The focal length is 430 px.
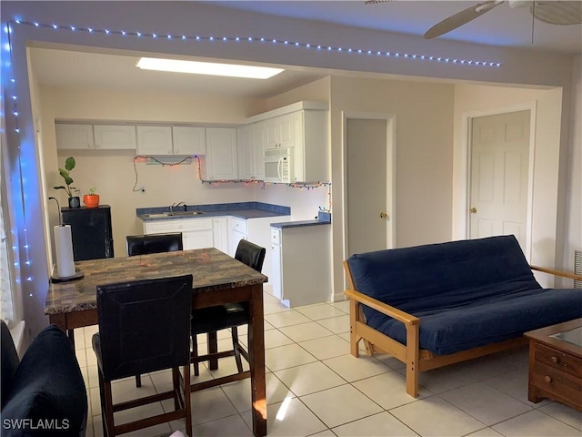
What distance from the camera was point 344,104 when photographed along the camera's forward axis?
4.75 meters

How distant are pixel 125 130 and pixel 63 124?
0.74 metres

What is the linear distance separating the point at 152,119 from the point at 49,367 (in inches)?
176

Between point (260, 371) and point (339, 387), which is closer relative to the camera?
point (260, 371)

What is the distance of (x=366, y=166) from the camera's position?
16.5 feet

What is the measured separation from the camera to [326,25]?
3117 mm

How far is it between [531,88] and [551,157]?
737 millimetres

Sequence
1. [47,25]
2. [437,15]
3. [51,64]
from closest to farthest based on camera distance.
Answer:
1. [47,25]
2. [437,15]
3. [51,64]

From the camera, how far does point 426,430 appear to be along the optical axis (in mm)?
2494

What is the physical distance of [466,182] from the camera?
538cm

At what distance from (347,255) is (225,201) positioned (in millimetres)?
2498

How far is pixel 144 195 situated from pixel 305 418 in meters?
4.36

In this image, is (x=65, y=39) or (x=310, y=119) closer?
(x=65, y=39)

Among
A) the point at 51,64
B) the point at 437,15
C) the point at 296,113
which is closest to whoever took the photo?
the point at 437,15

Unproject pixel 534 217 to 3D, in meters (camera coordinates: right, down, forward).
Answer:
(2.63, -0.01, 4.61)

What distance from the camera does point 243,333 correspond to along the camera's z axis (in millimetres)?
4090

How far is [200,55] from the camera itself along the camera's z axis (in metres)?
2.79

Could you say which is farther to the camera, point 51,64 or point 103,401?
point 51,64

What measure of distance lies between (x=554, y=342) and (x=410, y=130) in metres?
3.18

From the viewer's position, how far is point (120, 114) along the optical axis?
5.43 meters

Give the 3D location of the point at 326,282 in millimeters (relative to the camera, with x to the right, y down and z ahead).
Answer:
(405, 742, 4945)

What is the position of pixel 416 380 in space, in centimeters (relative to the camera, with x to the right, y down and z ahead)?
(84, 107, 284)

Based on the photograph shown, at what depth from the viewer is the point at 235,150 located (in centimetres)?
632
